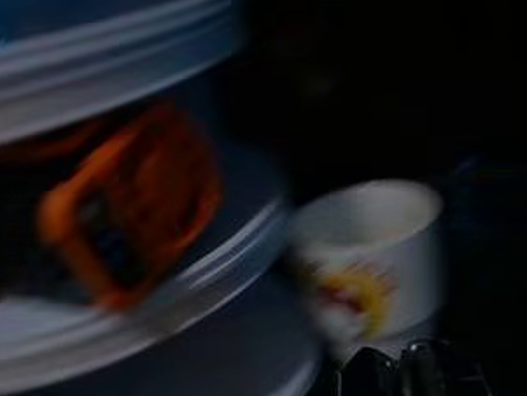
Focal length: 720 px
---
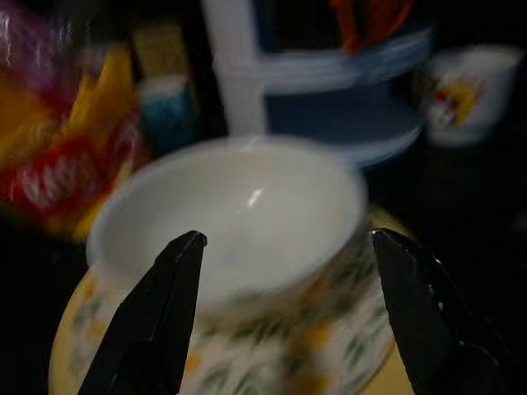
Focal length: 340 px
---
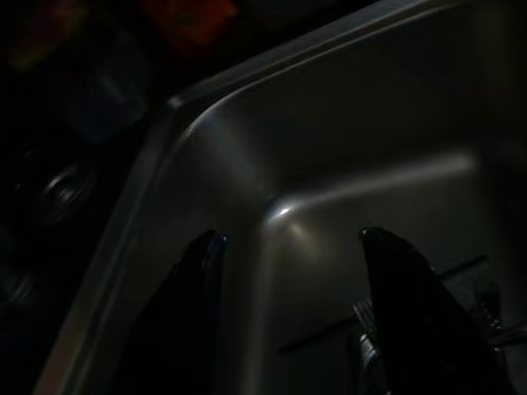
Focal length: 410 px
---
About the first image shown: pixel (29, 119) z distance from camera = 28 centimetres
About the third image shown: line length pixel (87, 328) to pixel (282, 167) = 30 centimetres
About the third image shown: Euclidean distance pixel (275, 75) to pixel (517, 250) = 30 centimetres
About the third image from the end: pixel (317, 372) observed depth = 42 centimetres
